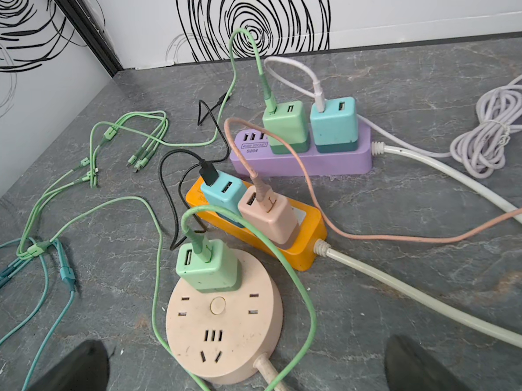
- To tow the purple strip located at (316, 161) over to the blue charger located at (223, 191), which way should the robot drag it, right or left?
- Left
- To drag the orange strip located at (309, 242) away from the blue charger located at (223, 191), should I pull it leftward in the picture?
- No
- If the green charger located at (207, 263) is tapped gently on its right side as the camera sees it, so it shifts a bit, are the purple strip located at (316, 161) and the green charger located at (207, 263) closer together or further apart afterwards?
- Further apart
